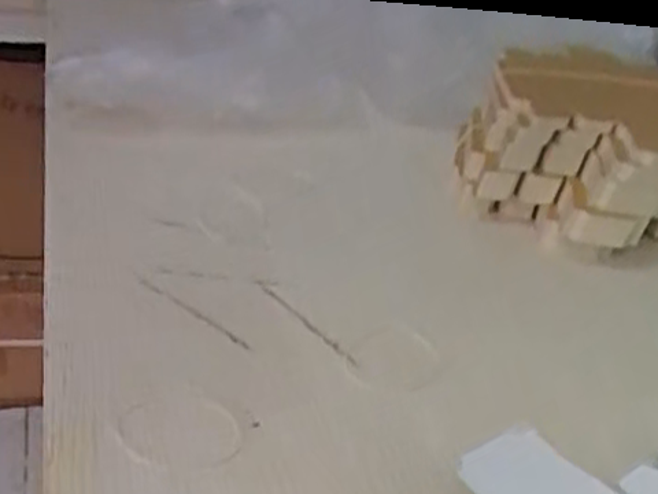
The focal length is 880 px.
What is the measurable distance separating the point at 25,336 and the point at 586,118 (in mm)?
1085

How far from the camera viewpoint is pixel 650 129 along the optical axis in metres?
0.60

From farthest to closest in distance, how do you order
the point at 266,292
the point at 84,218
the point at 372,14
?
1. the point at 84,218
2. the point at 372,14
3. the point at 266,292

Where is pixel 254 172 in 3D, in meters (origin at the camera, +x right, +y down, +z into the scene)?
(-0.059, -0.059, 0.696)

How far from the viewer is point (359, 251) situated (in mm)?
777

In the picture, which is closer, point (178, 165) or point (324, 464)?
point (324, 464)

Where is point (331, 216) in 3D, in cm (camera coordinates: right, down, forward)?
(0.2, -2.7, 75.8)

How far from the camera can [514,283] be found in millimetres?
613

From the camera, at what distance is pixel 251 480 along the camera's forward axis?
48.9 centimetres

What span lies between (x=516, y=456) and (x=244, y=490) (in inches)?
7.14

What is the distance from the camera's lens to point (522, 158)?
2.030 feet

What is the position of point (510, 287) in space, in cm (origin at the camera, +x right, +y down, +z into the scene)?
(12.9, 2.9, 61.6)

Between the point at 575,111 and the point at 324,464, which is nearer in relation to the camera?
the point at 324,464

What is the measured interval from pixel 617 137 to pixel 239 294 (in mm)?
282

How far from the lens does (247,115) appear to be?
2.519 ft

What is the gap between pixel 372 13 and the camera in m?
0.75

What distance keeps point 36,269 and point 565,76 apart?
103.0 cm

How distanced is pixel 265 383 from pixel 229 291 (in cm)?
7.2

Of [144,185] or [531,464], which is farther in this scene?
[144,185]

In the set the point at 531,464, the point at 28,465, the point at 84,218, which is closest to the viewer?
the point at 531,464

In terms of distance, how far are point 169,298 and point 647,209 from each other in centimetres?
31.8

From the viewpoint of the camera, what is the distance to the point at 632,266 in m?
0.61

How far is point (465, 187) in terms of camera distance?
0.65 metres
